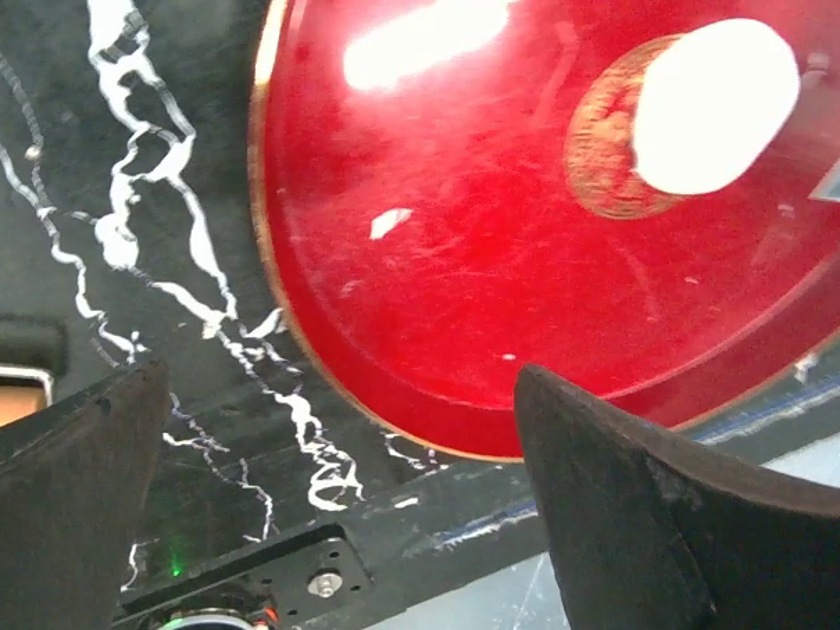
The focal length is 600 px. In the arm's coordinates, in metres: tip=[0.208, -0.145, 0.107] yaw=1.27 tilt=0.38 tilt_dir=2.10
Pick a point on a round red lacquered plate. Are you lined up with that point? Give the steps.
Round red lacquered plate: at (474, 249)
Where the gripper would land: (285, 238)
Offset right in the image ≈ 0.076 m
Offset up in the image ≈ -0.019 m
Image right, in the arm's axes = (cos(yaw), sin(yaw)) = (cos(1.27), sin(1.27)) = (0.296, 0.955)
Image up, in the arm's axes = (-sin(yaw), cos(yaw)) = (-0.955, 0.296)
Move = offset right · image right + offset up · image up = 0.076 · (0.296, 0.955) + (-0.019) · (-0.955, 0.296) = (0.041, 0.067) m
Target = tip + move = (0.208, -0.145) + (0.041, 0.067) = (0.249, -0.078) m
Length of the move = √(0.041² + 0.067²) = 0.079 m
Lined up (within 0.02 m)? 0.079 ≥ 0.02, so no
